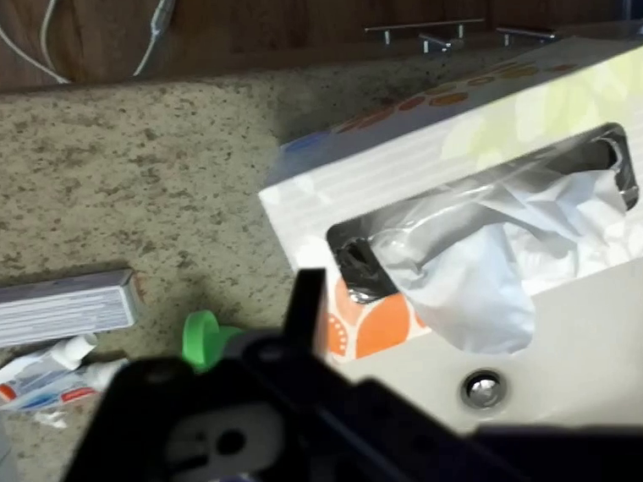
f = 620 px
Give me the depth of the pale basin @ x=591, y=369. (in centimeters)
Approximately 64.8 cm
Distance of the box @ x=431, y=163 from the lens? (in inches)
Approximately 13.1 in
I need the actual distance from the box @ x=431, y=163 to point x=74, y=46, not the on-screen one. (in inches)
Approximately 44.3 in
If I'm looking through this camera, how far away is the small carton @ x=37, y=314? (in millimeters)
Approximately 474 mm
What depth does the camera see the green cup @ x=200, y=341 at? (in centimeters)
Approximately 46.5 cm
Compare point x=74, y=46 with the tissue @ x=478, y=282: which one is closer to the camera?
The tissue @ x=478, y=282
